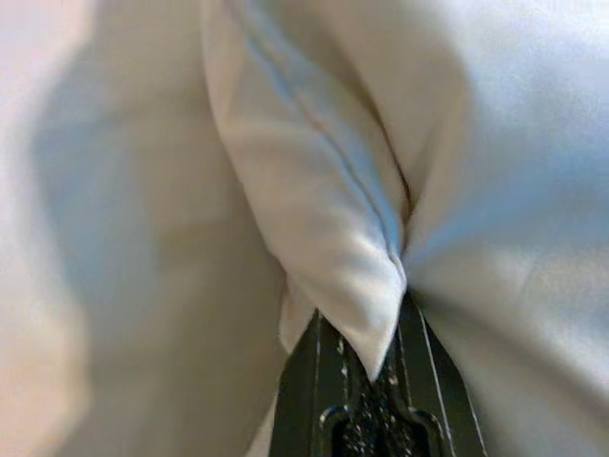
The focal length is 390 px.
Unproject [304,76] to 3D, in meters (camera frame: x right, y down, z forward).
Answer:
(-0.001, -0.038, 0.095)

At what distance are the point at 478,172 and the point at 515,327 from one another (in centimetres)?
3.1

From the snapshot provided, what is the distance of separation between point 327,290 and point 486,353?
3.4cm

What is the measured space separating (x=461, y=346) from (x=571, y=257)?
2.8cm

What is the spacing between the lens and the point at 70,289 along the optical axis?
140mm

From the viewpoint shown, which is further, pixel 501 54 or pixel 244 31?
pixel 244 31

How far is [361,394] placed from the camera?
68 mm

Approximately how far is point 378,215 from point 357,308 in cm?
2.0

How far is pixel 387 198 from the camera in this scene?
3.34 inches

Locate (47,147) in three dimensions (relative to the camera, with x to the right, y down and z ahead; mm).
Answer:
(-106, -34, 156)

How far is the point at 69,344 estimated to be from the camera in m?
0.134

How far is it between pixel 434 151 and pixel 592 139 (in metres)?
0.029

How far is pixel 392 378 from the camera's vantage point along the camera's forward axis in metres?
0.069

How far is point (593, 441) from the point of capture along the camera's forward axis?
72 millimetres

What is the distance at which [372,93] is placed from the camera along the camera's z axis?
0.091 metres

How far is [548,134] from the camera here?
7.5 cm

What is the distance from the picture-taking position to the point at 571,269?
77mm

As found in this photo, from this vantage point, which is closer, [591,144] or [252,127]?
[591,144]

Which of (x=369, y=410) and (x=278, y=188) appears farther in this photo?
(x=278, y=188)

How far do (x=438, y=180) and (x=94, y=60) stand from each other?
0.574ft

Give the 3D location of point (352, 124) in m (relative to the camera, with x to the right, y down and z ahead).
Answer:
(0.010, -0.025, 0.089)
